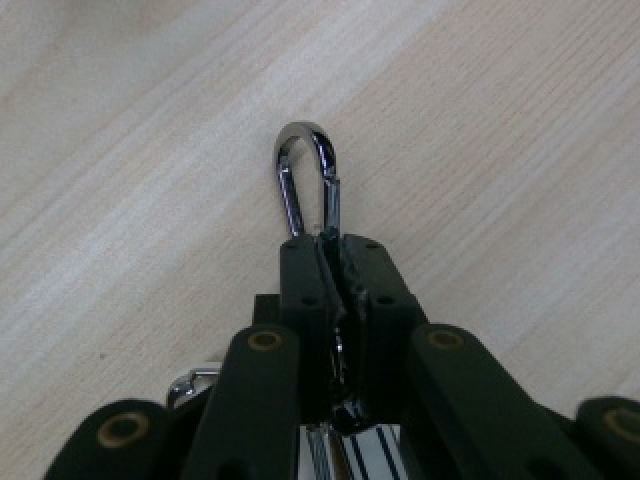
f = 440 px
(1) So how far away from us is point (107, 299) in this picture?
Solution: Roughly 11.5cm
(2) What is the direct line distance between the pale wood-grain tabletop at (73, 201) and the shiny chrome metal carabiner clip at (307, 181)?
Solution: Roughly 6.4cm
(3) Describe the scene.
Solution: A black gripper reaches in from the bottom of the photo, with a shiny metal carabiner at its jaw tips. Behind it is a light wood-grain surface, and more shiny metal parts show near the bottom edge.
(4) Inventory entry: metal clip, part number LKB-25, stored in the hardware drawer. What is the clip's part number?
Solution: LKB-25
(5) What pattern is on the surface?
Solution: Pale diagonal wood grain
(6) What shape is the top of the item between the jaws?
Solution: It is a narrow loop with a rounded end.
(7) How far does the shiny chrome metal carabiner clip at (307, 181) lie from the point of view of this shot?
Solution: Roughly 12.0cm
